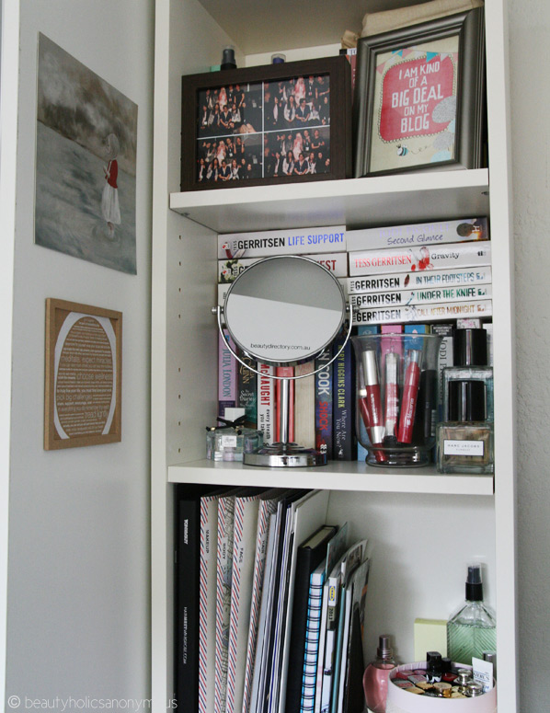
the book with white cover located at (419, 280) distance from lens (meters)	1.3
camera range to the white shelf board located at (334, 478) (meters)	1.1
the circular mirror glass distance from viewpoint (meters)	1.3
